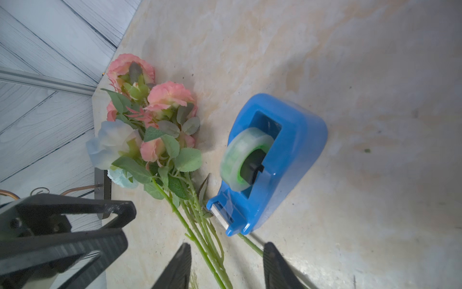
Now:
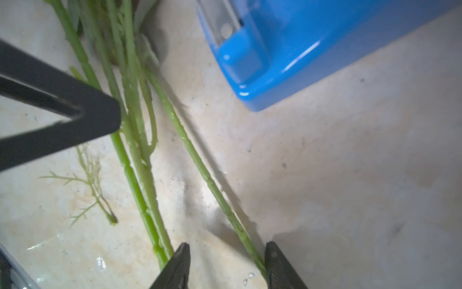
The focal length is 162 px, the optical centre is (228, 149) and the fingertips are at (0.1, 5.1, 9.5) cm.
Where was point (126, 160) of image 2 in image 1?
[213, 269]
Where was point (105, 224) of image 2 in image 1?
out of view
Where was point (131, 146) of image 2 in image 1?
[213, 262]
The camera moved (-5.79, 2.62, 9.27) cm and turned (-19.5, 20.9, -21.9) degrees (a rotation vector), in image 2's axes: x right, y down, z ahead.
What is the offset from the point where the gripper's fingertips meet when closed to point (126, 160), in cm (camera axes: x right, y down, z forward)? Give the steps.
In image 1: (213, 269)
Lens distortion: small, but non-square pixels can throw off triangulation
Depth: about 10.5 cm
Right of the camera = (x - centre x) * depth / focal length = (126 - 228) * 10.5 / 162 = -6.6 cm
Down from the camera = (y - centre y) * depth / focal length = (160 - 149) * 10.5 / 162 = 0.7 cm
From the fingertips = (right, down, depth) - fingertips = (-6.6, 0.7, 10.5) - (0.1, 5.1, 9.5) = (-6.7, -4.4, 1.0) cm
If I closed now, would that point be between the fingertips? no
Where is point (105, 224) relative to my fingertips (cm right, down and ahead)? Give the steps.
In image 1: out of view, so can't triangulate
Depth: about 15.4 cm
Right of the camera: about -11.7 cm
Down from the camera: about 6.7 cm
From the fingertips = (right, down, depth) - fingertips = (-11.7, 6.7, 15.4) - (0.1, 5.1, 9.5) = (-11.8, 1.6, 5.9) cm
If I closed now, would that point be between the fingertips? no
